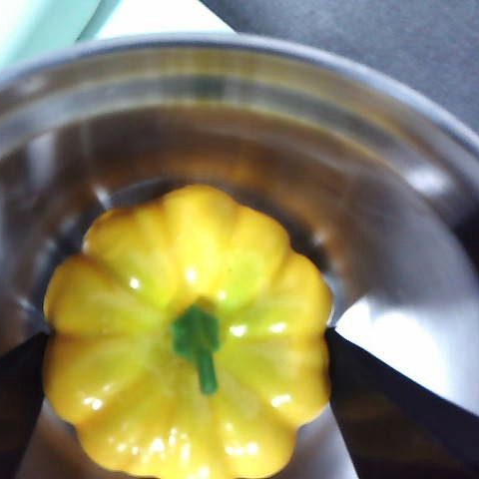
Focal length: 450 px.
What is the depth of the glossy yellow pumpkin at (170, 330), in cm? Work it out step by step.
Actual size ≈ 6.2 cm
Endpoints: (53, 329), (322, 333)
Size in pixels = √((322 − 53)² + (333 − 329)²) = 269 px
Distance from the camera = focal length × actual size / size in pixels = 450 × 6.2 / 269 = 10.4 cm
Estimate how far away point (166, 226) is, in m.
0.104
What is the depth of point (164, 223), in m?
0.104
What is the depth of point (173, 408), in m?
0.096
